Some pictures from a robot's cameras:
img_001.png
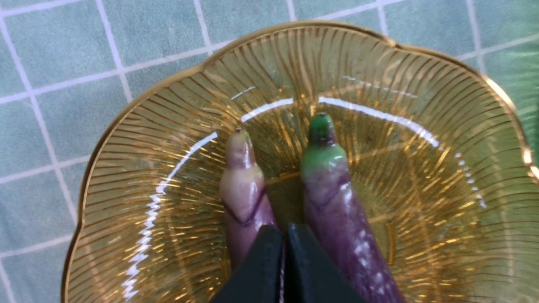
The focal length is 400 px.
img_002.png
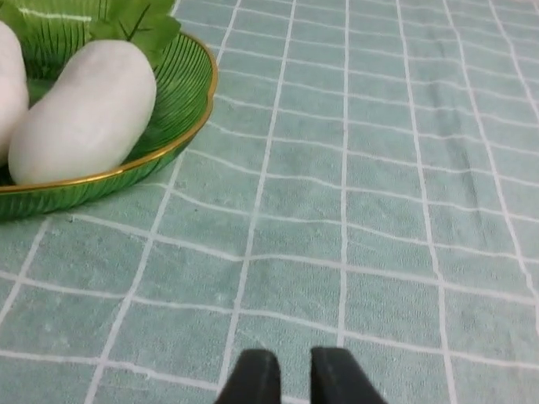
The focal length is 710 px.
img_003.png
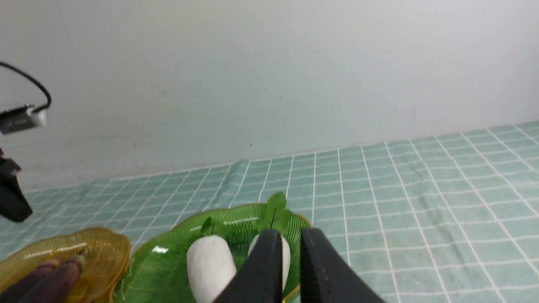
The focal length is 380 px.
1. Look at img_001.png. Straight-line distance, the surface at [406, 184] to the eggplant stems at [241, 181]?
9.7 centimeters
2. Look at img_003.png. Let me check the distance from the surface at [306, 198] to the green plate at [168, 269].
25.0 centimeters
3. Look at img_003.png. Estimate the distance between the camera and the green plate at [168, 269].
52.4 centimeters
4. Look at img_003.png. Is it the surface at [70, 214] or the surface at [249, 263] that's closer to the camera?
the surface at [249, 263]
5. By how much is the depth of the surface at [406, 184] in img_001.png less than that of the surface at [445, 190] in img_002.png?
19.7 centimeters
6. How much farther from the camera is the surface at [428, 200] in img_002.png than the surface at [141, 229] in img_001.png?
19.9 centimeters
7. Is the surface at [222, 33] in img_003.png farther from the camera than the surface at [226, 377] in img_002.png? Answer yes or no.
yes
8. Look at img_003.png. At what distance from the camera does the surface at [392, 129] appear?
78.6 centimeters
